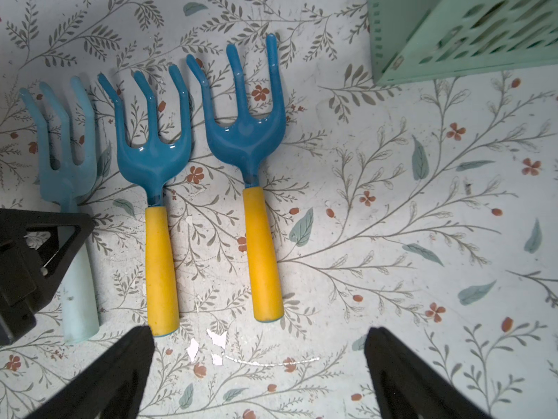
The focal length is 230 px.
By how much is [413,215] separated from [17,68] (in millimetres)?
412

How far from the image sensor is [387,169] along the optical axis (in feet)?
0.700

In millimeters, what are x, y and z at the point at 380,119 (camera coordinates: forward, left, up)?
(214, -89, 74)

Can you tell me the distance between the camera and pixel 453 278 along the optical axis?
0.695 ft

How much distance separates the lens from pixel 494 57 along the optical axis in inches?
7.61

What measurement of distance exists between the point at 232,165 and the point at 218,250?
75 millimetres

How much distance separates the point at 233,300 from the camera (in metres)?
0.216

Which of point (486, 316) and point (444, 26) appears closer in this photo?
point (444, 26)

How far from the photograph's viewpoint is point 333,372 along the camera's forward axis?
21.4 centimetres

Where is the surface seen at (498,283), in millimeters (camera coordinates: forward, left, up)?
(211, -182, -57)

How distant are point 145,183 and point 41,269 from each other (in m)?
0.093

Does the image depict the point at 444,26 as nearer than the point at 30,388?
Yes

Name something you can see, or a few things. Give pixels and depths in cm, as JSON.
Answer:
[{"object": "pale blue hand rake", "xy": [63, 174], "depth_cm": 21.4}]

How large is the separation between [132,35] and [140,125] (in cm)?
8.5

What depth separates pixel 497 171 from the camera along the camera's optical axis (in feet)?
0.693

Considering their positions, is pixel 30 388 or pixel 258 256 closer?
pixel 258 256

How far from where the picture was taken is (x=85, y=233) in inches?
7.83

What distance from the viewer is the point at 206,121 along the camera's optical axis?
0.212m
